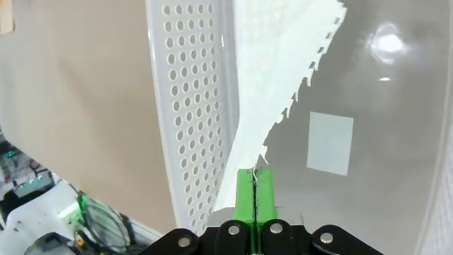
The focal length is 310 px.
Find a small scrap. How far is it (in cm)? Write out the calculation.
Pixel: (330, 142)
Edges: (308, 141), (350, 146)
Size in pixels = √((350 − 308)² + (146 − 141)²) = 42 px
Real size ≈ 3.5 cm
Distance from the camera = focal length × real size ÷ size in pixels = 310 × 3.5 ÷ 42 = 25.8 cm
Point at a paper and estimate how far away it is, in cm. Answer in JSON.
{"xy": [282, 55], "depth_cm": 24.2}
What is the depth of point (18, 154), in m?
2.33
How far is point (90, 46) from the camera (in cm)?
36.6
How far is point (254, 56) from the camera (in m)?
0.26
